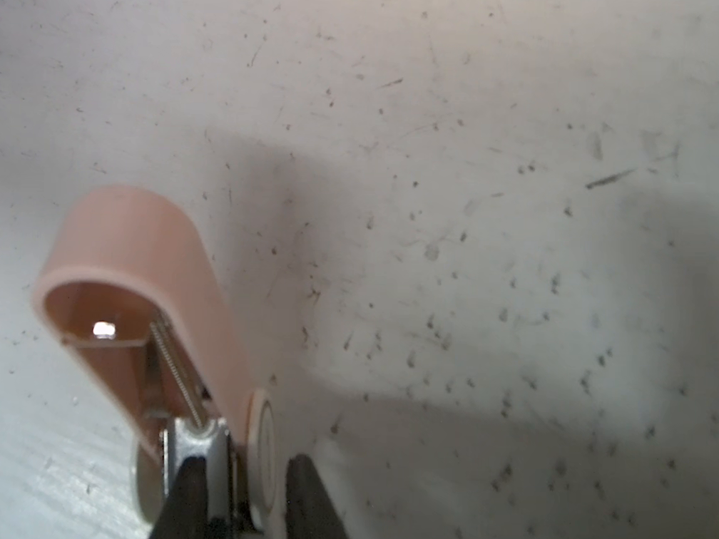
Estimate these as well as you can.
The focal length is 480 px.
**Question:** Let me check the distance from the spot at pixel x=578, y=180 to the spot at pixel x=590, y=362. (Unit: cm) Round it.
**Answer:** 4 centimeters

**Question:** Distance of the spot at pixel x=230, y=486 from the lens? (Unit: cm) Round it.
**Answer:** 9 centimeters

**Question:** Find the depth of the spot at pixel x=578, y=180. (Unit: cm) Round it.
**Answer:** 13 centimeters

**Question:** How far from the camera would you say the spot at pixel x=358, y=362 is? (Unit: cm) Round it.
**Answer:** 13 centimeters

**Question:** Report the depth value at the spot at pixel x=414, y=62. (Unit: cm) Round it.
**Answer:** 14 centimeters

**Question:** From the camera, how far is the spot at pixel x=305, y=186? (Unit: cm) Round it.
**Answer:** 13 centimeters

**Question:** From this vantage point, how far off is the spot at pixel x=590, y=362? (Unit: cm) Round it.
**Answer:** 13 centimeters

